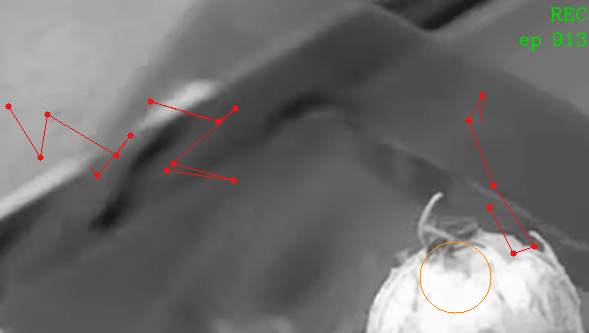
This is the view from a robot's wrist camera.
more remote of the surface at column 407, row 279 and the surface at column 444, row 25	surface at column 444, row 25
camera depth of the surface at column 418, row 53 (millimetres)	295
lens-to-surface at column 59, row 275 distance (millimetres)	287
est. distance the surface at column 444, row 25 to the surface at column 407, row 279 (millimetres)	213
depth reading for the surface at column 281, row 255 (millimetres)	274
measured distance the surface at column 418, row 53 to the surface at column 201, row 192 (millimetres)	105
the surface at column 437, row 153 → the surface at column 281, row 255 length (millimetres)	74
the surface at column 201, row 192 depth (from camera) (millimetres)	291
